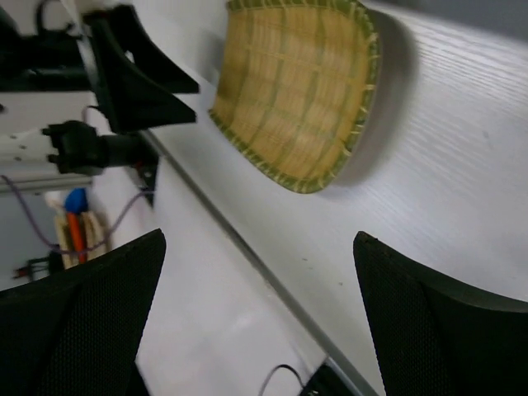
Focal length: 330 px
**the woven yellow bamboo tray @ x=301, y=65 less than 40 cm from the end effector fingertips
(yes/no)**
Yes.

